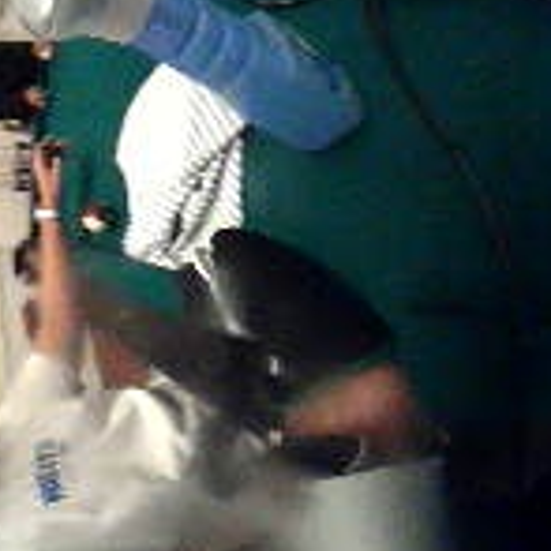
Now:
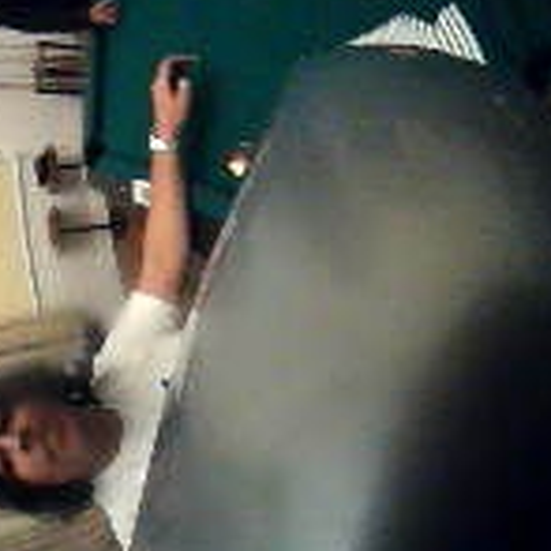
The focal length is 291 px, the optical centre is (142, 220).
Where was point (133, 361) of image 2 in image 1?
[17, 420]
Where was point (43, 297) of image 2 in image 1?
hidden
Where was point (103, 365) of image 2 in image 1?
out of view
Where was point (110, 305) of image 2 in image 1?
hidden
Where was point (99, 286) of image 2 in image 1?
hidden
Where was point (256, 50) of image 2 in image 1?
[107, 121]
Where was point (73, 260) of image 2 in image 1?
hidden
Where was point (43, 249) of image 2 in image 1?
[17, 339]
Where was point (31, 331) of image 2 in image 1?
hidden
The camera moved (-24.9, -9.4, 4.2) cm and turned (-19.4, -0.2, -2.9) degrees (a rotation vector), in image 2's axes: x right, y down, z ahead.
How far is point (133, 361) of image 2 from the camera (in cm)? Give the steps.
Match in image 1: (17, 420)
Lens distortion: too large to triangulate
Depth ≈ 57.0 cm
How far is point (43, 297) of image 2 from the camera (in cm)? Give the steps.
Match in image 1: hidden, so can't triangulate
Depth ≈ 250.3 cm
